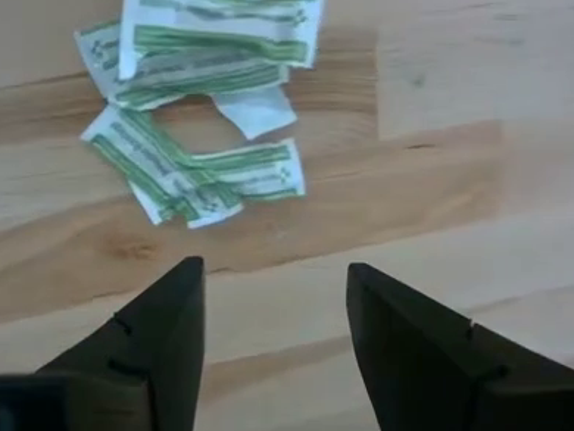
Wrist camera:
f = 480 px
<question>What lateral offset do the fingertips have to make up to be aligned with the green-striped packet seen at (183, 15)?</question>
<answer>0.03 metres to the left</answer>
<question>Along the tool's up/down axis, how far is the green-striped packet seen at (183, 15) from the gripper's pointing line?</question>
<answer>0.06 metres up</answer>
<question>find the forward offset of the green-striped packet seen at (183, 15) from the fingertips along the gripper's axis</question>
<answer>0.05 metres</answer>
